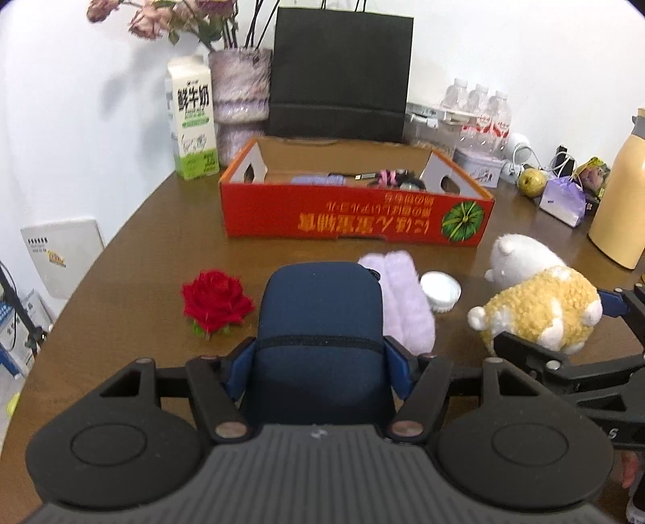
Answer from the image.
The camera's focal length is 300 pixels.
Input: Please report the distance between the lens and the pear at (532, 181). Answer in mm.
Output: Around 530 mm
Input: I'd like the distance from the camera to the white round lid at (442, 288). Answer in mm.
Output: Around 265 mm
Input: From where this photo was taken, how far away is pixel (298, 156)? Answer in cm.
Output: Around 50.7 cm
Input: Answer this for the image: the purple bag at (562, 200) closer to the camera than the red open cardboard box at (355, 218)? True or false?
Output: False
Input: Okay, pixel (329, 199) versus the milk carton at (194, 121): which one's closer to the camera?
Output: Pixel (329, 199)
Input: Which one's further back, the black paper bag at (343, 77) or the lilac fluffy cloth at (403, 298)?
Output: The black paper bag
